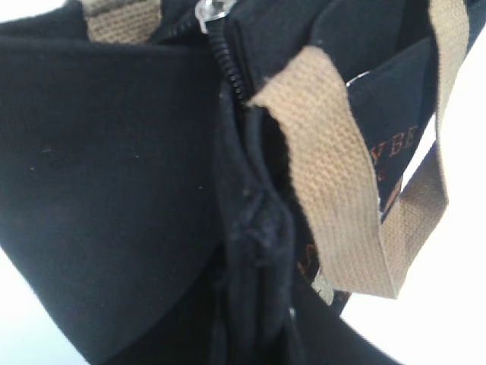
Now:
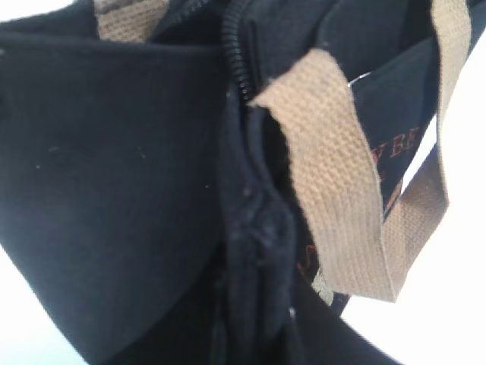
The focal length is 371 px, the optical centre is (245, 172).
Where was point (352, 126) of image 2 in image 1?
[347, 122]
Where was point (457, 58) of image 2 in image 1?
[455, 56]
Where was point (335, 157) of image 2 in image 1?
[331, 154]
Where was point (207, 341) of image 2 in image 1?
on the gripper
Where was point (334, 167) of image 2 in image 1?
[331, 164]
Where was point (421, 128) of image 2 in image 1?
[420, 127]
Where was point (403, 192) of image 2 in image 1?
[403, 191]
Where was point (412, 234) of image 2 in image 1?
[412, 232]
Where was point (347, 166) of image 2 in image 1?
[343, 162]
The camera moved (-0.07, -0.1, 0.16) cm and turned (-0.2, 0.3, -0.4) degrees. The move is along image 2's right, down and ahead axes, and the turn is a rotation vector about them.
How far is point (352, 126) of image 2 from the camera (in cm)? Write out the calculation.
Match in image 1: (347, 122)
Lens distortion: small
Corrected for the turn = (347, 122) rotated by (0.2, -0.3, 0.4) degrees = (345, 121)
Parallax in x = 345 - 352 = -7 px, too small to triangulate
Depth ~ 9.3 cm
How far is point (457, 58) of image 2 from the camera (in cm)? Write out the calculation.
Match in image 1: (455, 56)
Lens distortion: small
Corrected for the turn = (455, 56) rotated by (0.2, -0.3, 0.4) degrees = (453, 56)
Parallax in x = 453 - 457 = -4 px, too small to triangulate
Depth ~ 15.6 cm
